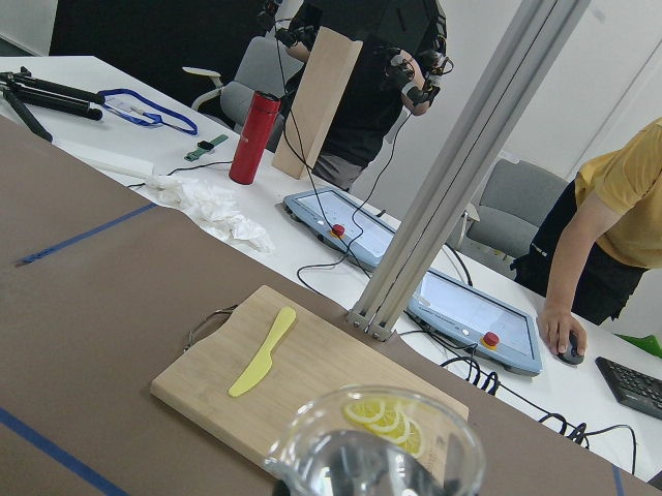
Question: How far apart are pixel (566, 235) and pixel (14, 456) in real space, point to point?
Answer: approximately 4.2 feet

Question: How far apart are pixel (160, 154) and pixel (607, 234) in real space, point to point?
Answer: approximately 4.2 feet

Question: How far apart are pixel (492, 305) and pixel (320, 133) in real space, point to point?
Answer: approximately 2.1 feet

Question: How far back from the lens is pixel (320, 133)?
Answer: approximately 4.3 feet

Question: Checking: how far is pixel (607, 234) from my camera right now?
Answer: approximately 4.7 feet

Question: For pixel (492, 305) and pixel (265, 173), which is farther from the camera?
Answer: pixel (265, 173)

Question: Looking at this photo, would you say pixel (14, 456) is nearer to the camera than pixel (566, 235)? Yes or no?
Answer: yes

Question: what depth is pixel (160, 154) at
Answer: approximately 3.8 feet

